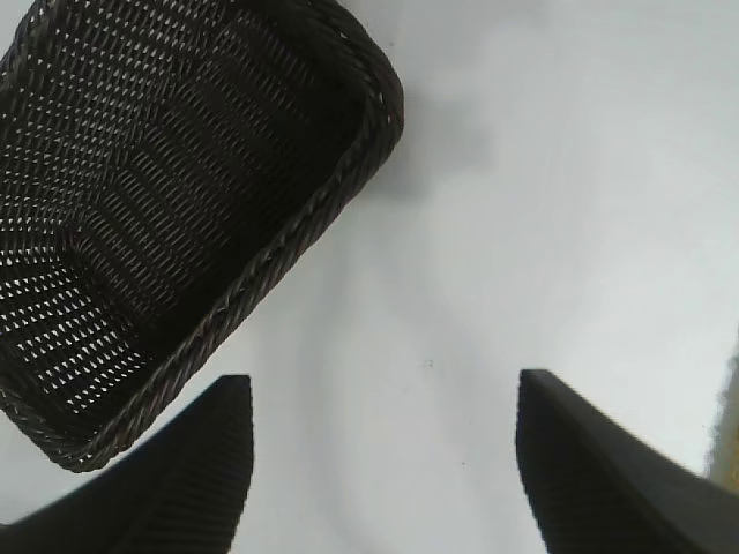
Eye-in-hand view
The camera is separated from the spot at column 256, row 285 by 295 millimeters.
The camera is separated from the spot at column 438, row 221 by 371 millimeters.
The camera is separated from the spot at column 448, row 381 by 372 millimeters.
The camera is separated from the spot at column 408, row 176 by 375 millimeters.
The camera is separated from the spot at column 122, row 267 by 406 millimeters.
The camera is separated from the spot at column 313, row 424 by 401 millimeters.
